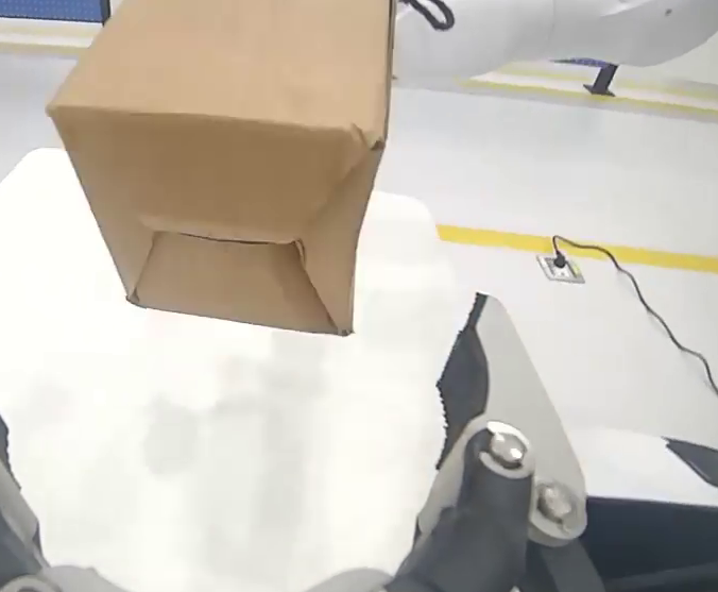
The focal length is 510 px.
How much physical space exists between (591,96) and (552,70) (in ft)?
0.884

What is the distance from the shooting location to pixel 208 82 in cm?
12.0

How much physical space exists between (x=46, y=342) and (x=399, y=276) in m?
0.398

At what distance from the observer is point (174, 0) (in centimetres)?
13.9

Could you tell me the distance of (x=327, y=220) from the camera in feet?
0.446

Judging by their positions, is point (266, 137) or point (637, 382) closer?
point (266, 137)

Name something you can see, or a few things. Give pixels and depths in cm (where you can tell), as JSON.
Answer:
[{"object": "white table", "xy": [164, 443], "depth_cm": 38.5}, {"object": "cable", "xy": [654, 315]}, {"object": "carton", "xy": [233, 134], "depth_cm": 11.6}]

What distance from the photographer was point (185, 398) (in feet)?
1.384

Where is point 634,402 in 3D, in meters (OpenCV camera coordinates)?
(0.675, 0.264, 1.465)

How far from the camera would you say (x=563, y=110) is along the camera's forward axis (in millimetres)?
2987

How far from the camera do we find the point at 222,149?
4.69 inches

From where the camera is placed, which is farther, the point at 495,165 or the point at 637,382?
the point at 495,165

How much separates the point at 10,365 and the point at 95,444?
0.118 meters

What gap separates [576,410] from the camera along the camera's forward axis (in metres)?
1.401

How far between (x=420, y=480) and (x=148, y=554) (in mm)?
218

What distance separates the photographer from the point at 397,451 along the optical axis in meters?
0.447

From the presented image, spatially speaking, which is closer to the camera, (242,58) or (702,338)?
(242,58)

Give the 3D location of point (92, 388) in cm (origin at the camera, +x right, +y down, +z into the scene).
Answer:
(-22.5, 8.2, 40.2)
